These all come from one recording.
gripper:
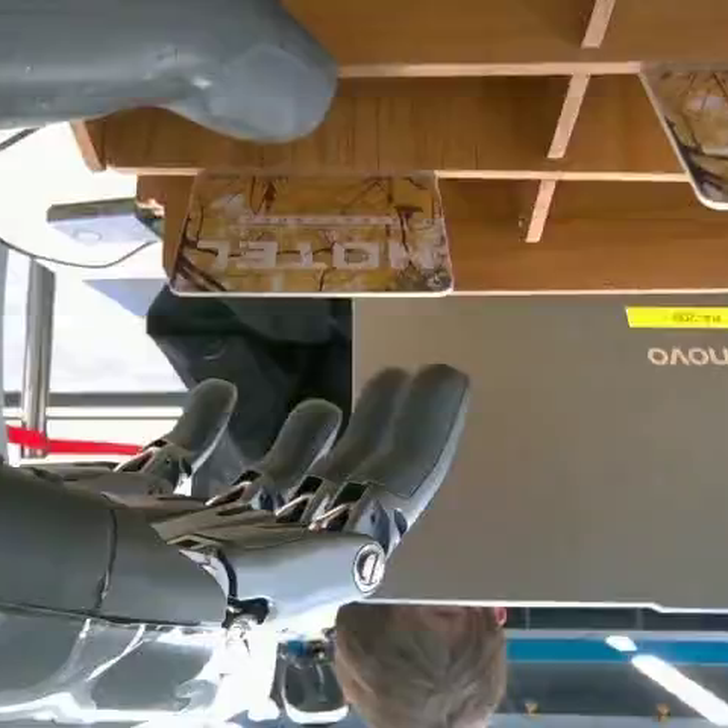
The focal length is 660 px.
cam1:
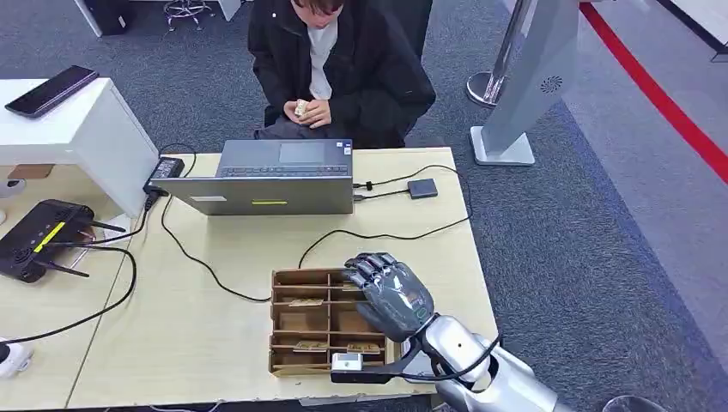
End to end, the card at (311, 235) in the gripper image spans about 5.5 centimetres.
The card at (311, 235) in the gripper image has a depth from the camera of 13.6 centimetres.
